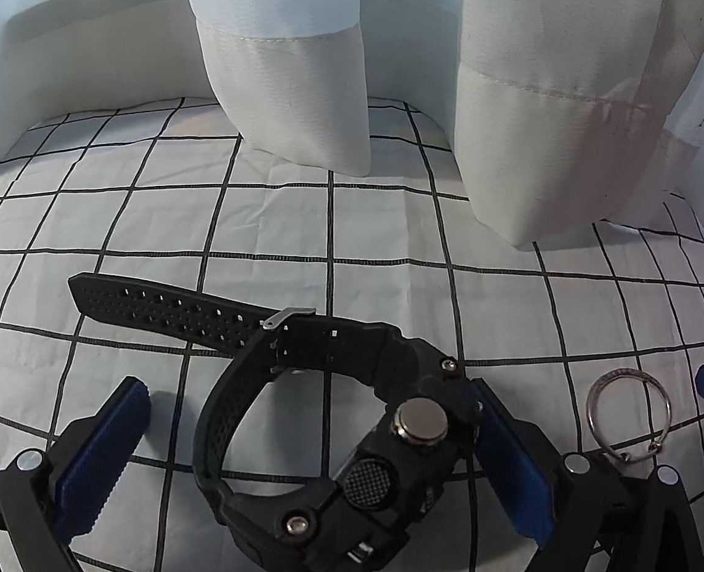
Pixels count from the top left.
extra depth of pixel column 437, row 201 over pixel column 236, row 77	3.1 cm
extra depth of pixel column 398, row 55 over pixel column 186, row 196	3.5 cm
front-most of pixel column 374, row 49, pixel column 52, row 305	pixel column 52, row 305
3D dist pixel column 374, row 49 to pixel column 52, row 305	20.7 cm
depth of pixel column 332, row 39	11.0 cm
dist pixel column 332, row 39 to pixel column 186, row 196	9.2 cm
pixel column 398, row 55 to pixel column 437, row 201 straight line	9.7 cm
